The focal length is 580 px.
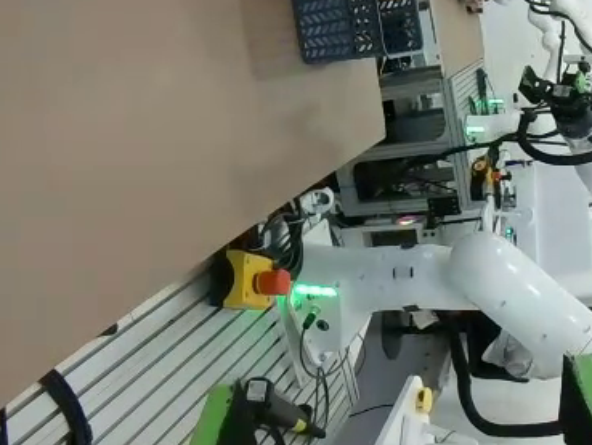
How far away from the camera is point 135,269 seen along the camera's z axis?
1.648 ft

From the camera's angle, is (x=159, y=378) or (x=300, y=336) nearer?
(x=159, y=378)

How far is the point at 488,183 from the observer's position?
2.739m

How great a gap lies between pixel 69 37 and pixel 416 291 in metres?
0.651

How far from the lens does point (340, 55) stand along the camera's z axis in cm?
77.5

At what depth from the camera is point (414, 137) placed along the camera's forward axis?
111.06 inches

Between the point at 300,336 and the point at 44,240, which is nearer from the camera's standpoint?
the point at 44,240

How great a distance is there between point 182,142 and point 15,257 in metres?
0.224

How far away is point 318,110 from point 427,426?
782mm

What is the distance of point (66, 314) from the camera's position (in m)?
0.429

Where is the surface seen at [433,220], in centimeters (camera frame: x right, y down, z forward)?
(67.8, -0.6, 281.9)

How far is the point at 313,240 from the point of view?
1.065 meters

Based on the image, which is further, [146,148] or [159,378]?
[159,378]

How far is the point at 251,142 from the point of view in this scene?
0.683 metres

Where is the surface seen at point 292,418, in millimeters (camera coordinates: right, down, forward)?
(-11, 321, 925)

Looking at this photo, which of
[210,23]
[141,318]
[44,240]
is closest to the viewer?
[44,240]

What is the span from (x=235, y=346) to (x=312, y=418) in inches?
10.09

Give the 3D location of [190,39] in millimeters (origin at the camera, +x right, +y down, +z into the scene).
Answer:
(-113, -187, 580)

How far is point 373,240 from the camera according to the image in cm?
287.2

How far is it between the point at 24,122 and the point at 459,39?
8.307ft

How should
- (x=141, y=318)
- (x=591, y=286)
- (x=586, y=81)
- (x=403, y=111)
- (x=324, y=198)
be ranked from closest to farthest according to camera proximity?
(x=141, y=318) → (x=586, y=81) → (x=324, y=198) → (x=403, y=111) → (x=591, y=286)

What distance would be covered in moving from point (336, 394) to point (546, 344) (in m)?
0.484

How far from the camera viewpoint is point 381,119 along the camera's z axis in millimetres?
1077
